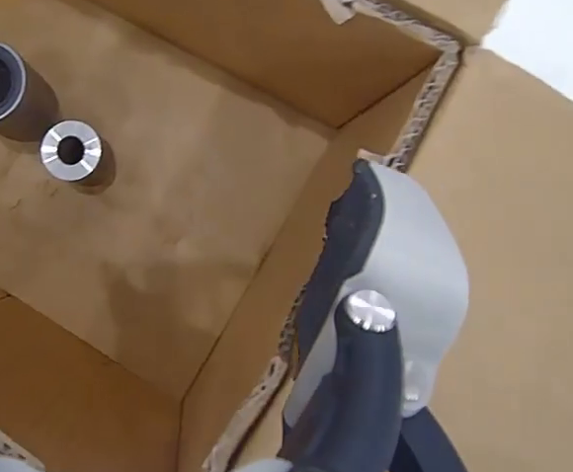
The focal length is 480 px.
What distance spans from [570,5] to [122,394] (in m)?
0.418

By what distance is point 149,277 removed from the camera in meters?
0.323

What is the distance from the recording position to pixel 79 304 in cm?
31.4

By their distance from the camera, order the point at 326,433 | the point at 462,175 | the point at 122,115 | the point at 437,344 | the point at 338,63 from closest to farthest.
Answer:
the point at 326,433, the point at 437,344, the point at 462,175, the point at 338,63, the point at 122,115

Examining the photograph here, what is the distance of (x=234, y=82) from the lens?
1.076ft

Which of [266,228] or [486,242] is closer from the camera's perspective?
[486,242]

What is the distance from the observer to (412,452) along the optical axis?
93mm

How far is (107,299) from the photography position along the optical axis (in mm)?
318

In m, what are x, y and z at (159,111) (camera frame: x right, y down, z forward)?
(-0.089, -0.089, 0.320)

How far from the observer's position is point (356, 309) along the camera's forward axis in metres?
0.088

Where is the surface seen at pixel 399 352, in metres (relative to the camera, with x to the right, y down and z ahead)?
(0.018, 0.019, 0.087)

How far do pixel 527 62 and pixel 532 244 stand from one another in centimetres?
22.9

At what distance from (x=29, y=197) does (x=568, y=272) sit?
0.306 metres

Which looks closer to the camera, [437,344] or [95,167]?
[437,344]

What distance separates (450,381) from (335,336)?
0.405ft

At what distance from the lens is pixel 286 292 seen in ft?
0.786

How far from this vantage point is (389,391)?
8.1 centimetres

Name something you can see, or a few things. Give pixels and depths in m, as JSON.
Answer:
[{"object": "silver tube", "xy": [71, 149], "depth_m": 0.273}]
